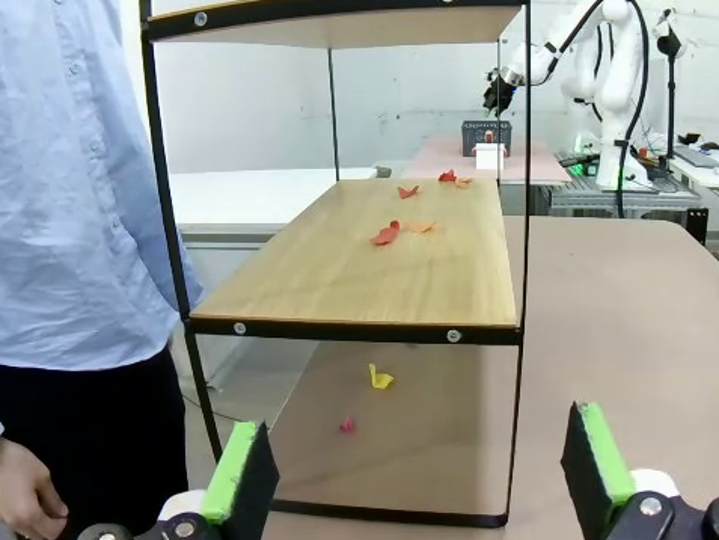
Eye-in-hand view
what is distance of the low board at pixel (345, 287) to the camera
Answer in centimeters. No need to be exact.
Around 36 cm.
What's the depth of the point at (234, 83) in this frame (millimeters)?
Somewhere near 2402 mm.
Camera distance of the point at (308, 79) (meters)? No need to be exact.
I'd estimate 3.40 m.
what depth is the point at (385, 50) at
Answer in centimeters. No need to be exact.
It's about 338 cm away.
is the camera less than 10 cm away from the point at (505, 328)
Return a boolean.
false
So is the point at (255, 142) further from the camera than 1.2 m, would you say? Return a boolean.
true
